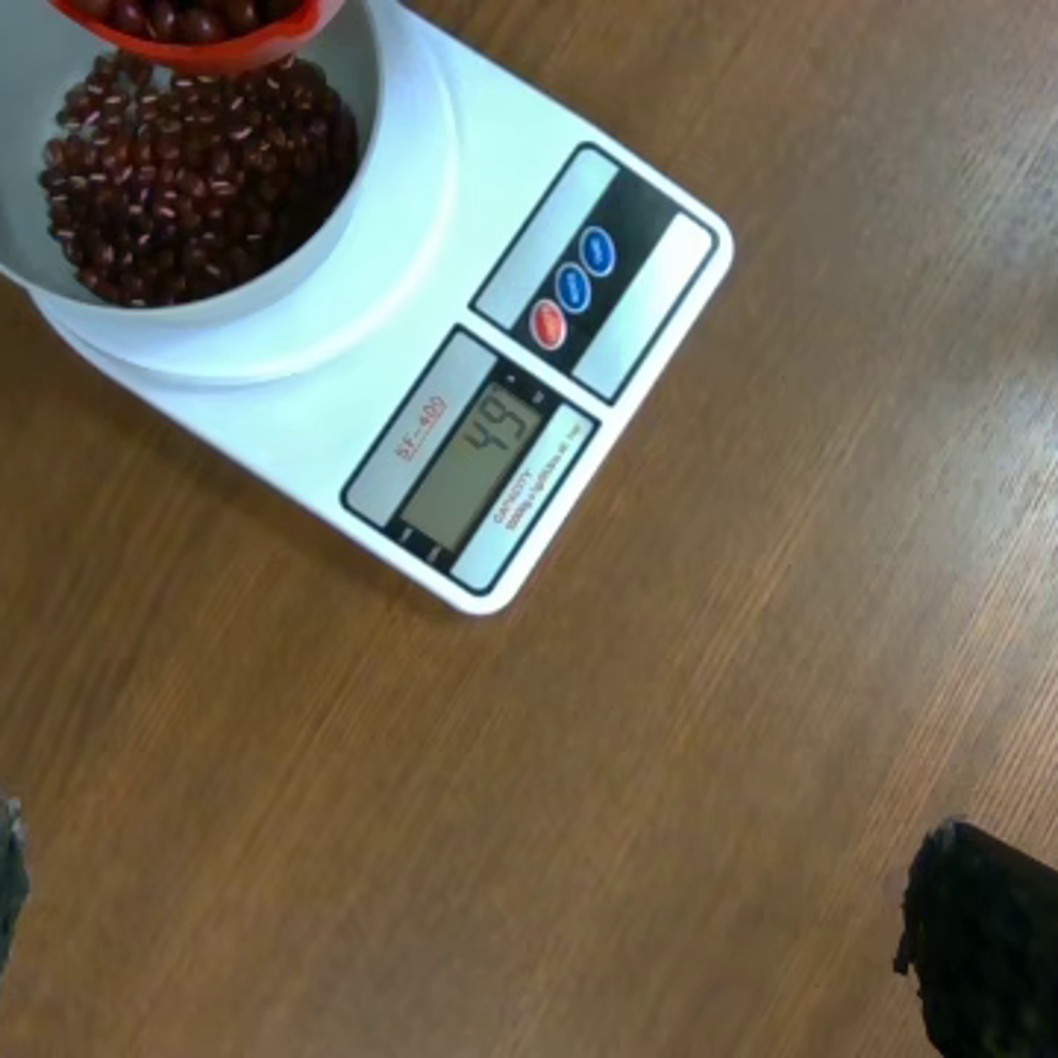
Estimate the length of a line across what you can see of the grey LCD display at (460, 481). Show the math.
Actual size ≈ 5.2 cm
Edge pixels: (424, 534), (518, 399)
Apparent size = √((518 − 424)² + (534 − 399)²) = 165 px
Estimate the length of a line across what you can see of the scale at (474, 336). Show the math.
Actual size ≈ 15.1 cm
Edge pixels: (256, 472), (517, 81)
Apparent size = √((517 − 256)² + (472 − 81)²) = 470 px
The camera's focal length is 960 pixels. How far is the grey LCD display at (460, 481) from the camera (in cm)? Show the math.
Distance = focal length × actual size ÷ apparent size = 960 × 5.2 ÷ 165 = 30.3 cm
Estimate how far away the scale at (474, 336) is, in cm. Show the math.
Distance = focal length × actual size ÷ apparent size = 960 × 15.1 ÷ 470 = 30.8 cm
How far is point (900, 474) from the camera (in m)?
0.32
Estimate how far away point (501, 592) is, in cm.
29.9
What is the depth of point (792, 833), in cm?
30.6
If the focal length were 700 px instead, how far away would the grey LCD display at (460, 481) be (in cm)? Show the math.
Distance = focal length × actual size ÷ apparent size = 700 × 5.2 ÷ 165 = 22.1 cm
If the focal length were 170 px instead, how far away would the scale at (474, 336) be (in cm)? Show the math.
Distance = focal length × actual size ÷ apparent size = 170 × 15.1 ÷ 470 = 5.5 cm
